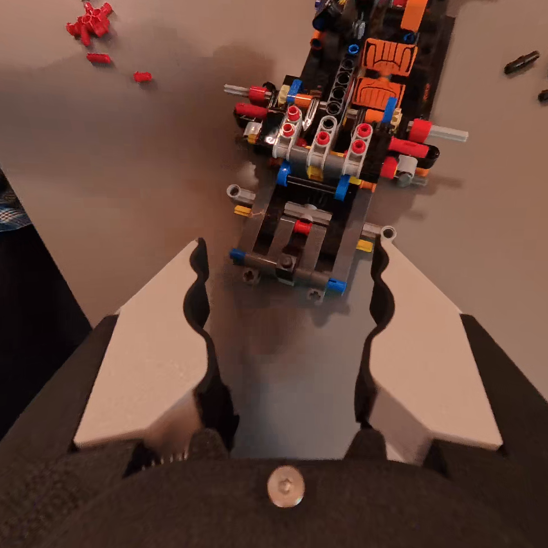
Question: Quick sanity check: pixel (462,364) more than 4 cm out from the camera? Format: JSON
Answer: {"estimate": true}

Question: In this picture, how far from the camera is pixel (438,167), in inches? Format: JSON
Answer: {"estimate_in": 6.2}

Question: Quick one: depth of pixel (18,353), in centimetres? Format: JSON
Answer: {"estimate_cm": 16.4}

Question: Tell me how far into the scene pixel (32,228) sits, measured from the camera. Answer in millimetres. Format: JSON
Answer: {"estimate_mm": 207}

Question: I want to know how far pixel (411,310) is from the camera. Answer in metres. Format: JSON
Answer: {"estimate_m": 0.089}

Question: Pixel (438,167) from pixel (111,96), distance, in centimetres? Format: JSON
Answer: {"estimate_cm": 20.6}

